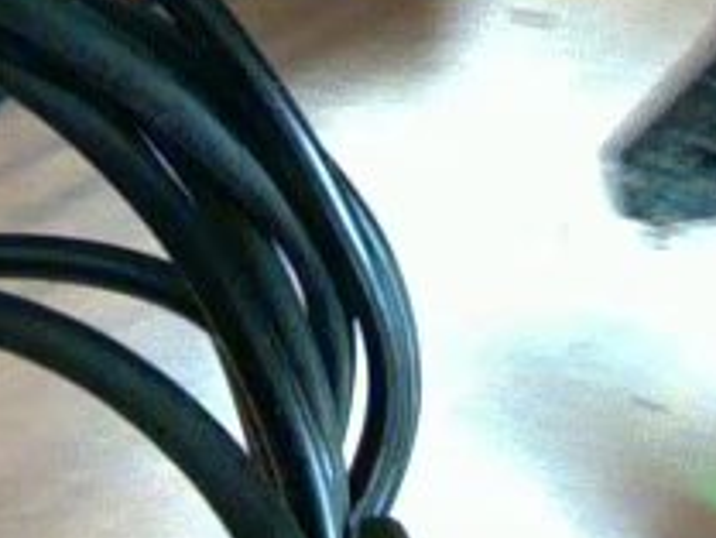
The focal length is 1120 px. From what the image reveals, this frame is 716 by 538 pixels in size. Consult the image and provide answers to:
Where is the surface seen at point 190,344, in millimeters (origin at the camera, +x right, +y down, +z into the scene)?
(-35, 15, 234)

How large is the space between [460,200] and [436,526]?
8.8 cm

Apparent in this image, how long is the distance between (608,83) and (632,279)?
0.062 metres

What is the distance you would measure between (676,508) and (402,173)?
0.184m

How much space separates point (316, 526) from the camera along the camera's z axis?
87 millimetres

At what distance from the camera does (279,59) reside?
231 millimetres

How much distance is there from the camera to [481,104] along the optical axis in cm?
27.4

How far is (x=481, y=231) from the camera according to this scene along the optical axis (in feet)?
0.934

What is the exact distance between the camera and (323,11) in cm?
23.5

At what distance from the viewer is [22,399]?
0.211 m

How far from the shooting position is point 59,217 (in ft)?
0.680

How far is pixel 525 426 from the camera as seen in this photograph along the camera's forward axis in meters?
0.316

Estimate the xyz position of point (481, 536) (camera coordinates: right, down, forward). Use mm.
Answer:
(34, 73, 314)

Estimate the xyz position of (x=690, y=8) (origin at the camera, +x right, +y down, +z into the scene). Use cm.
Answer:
(9.8, -7.7, 32.3)

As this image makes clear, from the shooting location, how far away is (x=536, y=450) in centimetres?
32.2
